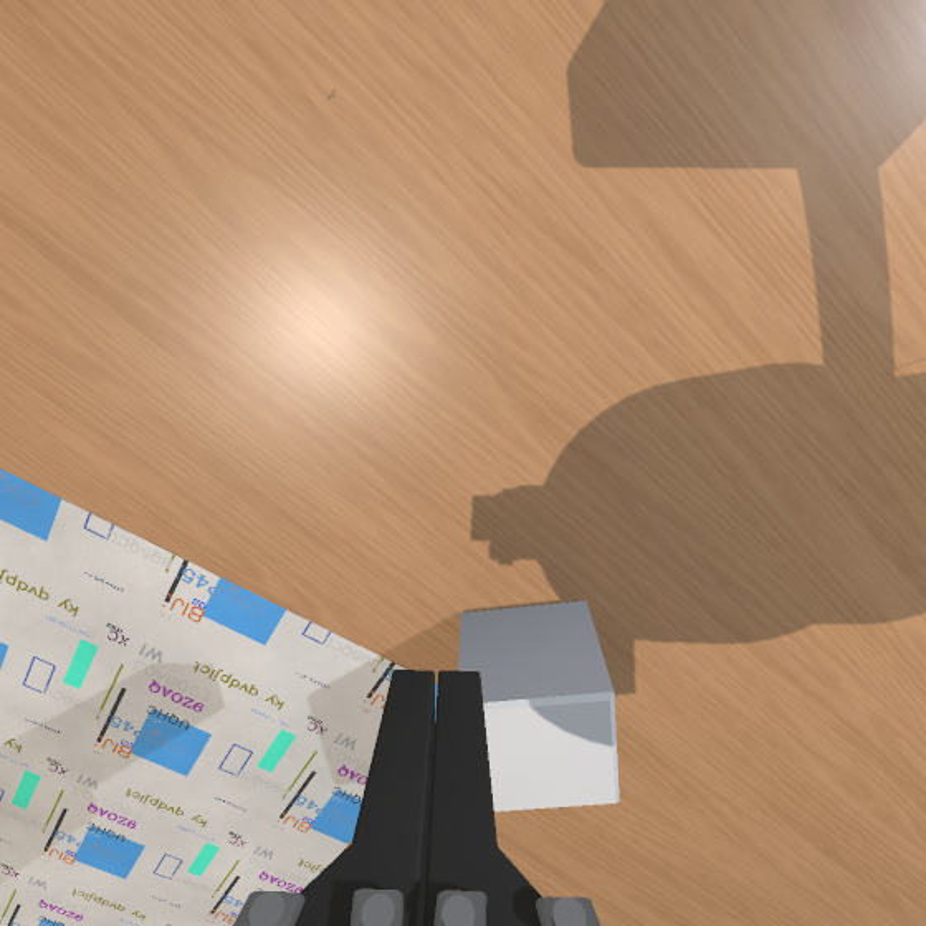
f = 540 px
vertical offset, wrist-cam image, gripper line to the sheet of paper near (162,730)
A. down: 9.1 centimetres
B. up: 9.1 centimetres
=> A
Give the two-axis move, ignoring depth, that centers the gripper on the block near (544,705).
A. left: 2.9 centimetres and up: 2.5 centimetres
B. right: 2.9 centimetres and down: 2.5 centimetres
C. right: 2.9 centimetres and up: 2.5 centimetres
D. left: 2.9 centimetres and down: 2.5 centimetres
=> B
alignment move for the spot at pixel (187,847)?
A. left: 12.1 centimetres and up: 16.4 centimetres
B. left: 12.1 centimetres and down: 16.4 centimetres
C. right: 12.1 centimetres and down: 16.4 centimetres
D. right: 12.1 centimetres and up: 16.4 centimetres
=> B
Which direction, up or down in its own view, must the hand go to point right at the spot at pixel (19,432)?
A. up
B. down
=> A
